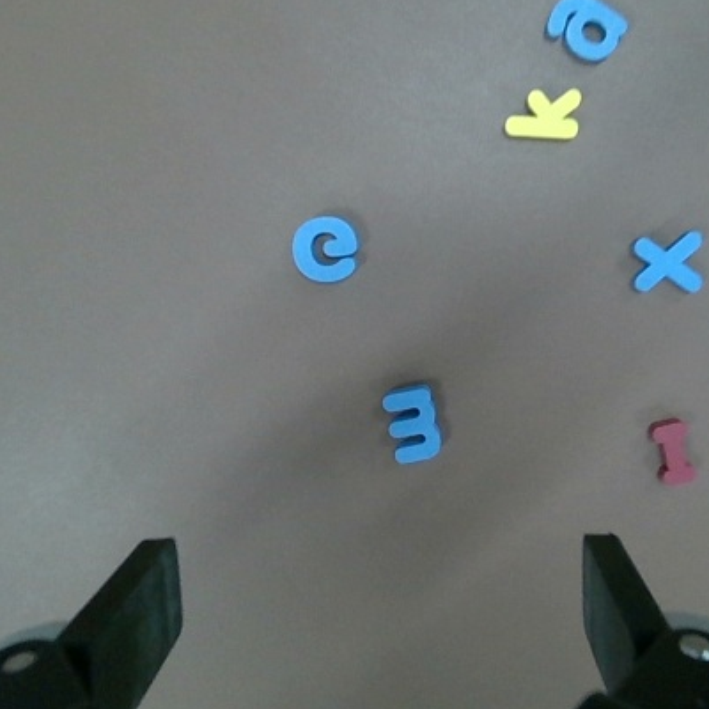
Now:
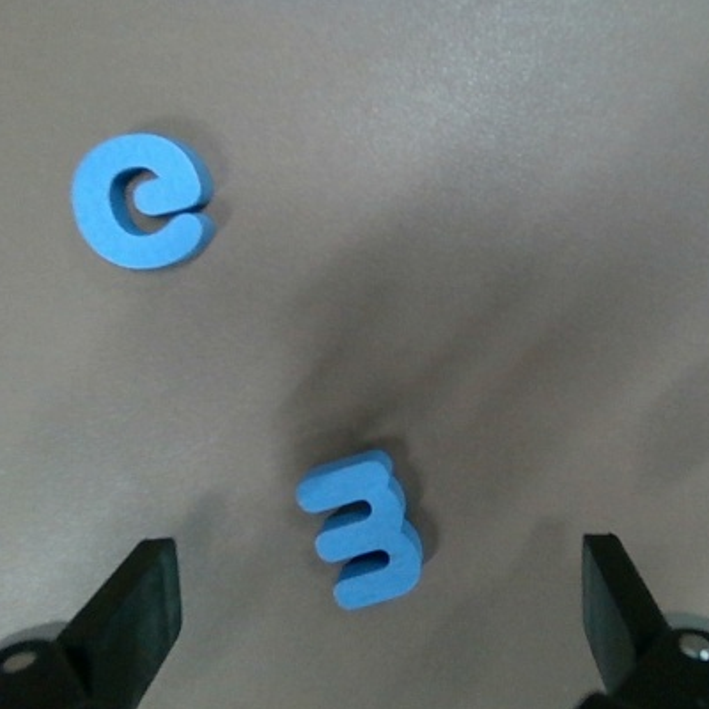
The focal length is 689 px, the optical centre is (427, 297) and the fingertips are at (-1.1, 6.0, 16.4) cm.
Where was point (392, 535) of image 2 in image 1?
[428, 427]
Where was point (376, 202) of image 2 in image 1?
[440, 261]
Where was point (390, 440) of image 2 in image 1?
[432, 380]
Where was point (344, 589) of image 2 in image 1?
[400, 452]
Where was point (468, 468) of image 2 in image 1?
[469, 399]
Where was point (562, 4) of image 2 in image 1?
[541, 178]
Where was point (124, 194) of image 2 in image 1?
[319, 244]
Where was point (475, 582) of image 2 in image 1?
[466, 458]
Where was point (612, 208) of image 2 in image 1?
[555, 278]
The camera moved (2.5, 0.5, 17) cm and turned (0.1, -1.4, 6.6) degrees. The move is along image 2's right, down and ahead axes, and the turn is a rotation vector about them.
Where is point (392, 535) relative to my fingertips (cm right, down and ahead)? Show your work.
Match in image 1: (428, 427)
Lens distortion: small
Corrected for the turn = (428, 427) rotated by (-0.1, 1.4, -6.6) degrees = (460, 426)
Disparity in y = 426 - 535 = -109 px
Pixels from centre = 426 - 297 = 129 px
Depth = (focal length * move down - pixels from centre * move ahead) / disparity = (689 * 0.5 - 129 * 17) / (-109) = (344.5 - 2193) / (-109) = -1848.5 / (-109) = 17.0 cm
Right of the camera = (x - centre x) * depth / focal length = (392 - 427) * 17.0 / 689 = -0.9 cm
Down from the camera = (y - centre y) * depth / focal length = (535 - 297) * 17.0 / 689 = 5.9 cm
Offset = (right, down, depth) - fingertips = (-0.9, 5.9, 17.0) - (-1.1, 6.0, 16.4) = (0.2, -0.1, 0.6) cm
Between the fingers? maybe
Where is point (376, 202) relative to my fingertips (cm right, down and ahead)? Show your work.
Match in image 1: (440, 261)
Lens distortion: small
Corrected for the turn = (440, 261) rotated by (-0.1, 1.4, -6.6) degrees = (453, 260)
Disparity in x = 453 - 376 = 77 px
Pixels from centre = 453 - 427 = 26 px
Depth = (focal length * move right - pixels from centre * move ahead) / disparity = (689 * 2.5 - 26 * 17) / 77 = (1722.5 - 442) / 77 = 1280.5 / 77 = 16.6 cm
Right of the camera = (x - centre x) * depth / focal length = (376 - 427) * 16.6 / 689 = -1.2 cm
Down from the camera = (y - centre y) * depth / focal length = (202 - 297) * 16.6 / 689 = -2.3 cm
Offset = (right, down, depth) - fingertips = (-1.2, -2.3, 16.6) - (-1.1, 6.0, 16.4) = (-0.1, -8.3, 0.2) cm
Between the fingers? no
